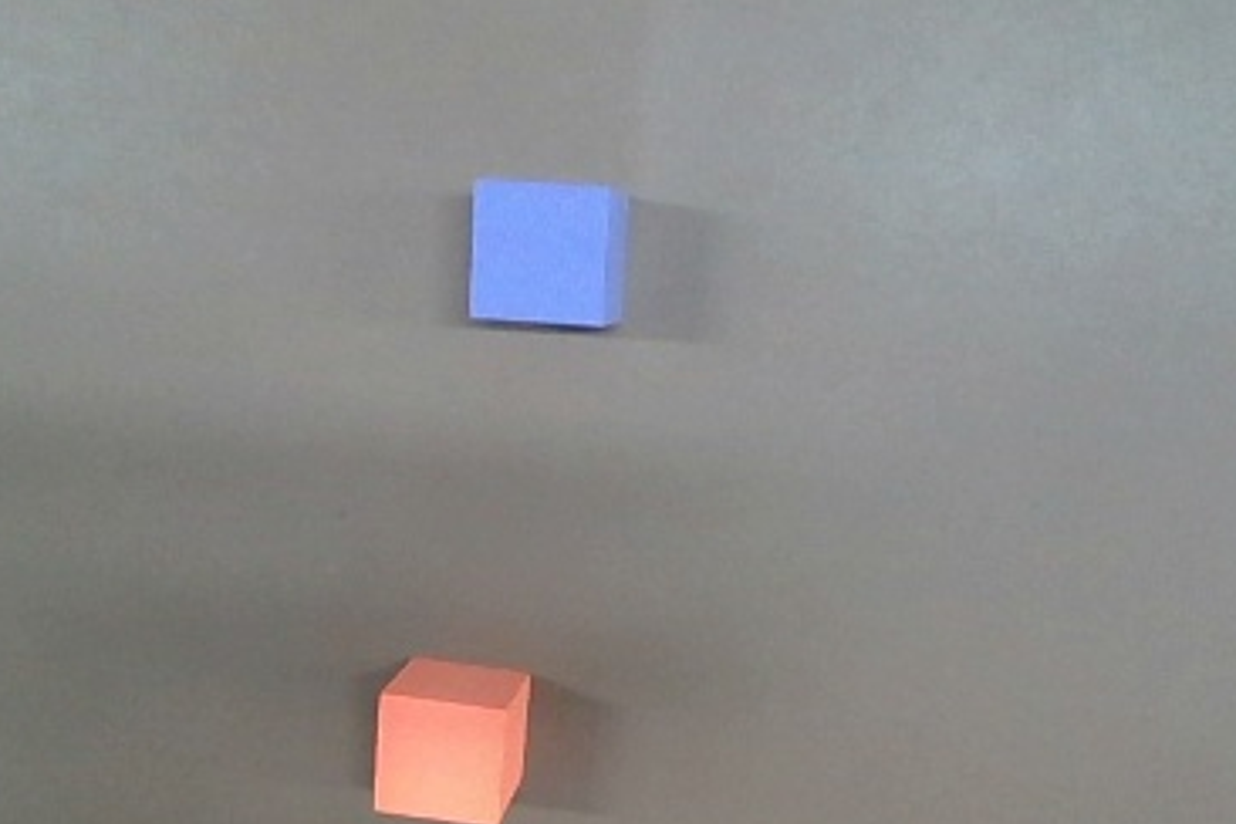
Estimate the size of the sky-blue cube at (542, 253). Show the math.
True span ≈ 6.5 cm
Edge pixels: (474, 250), (623, 258)
Apparent span = √((623 − 474)² + (258 − 250)²) = 149 px
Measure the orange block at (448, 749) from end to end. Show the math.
True span ≈ 7.7 cm
Edge pixels: (440, 818), (460, 663)
Apparent span = √((460 − 440)² + (818 − 663)²) = 156 px
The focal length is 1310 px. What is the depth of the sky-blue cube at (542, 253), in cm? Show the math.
Distance from the camera = focal length × true span ÷ apparent span = 1310 × 6.5 ÷ 149 = 57.1 cm
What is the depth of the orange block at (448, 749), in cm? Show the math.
Distance from the camera = focal length × true span ÷ apparent span = 1310 × 7.7 ÷ 156 = 64.7 cm
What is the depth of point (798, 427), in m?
0.635
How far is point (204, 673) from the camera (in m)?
0.695
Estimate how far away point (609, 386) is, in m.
0.641
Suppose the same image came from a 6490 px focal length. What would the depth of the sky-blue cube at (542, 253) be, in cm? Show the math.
Distance from the camera = focal length × true span ÷ apparent span = 6490 × 6.5 ÷ 149 = 283.1 cm
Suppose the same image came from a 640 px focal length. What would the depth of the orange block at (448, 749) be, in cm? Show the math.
Distance from the camera = focal length × true span ÷ apparent span = 640 × 7.7 ÷ 156 = 31.6 cm
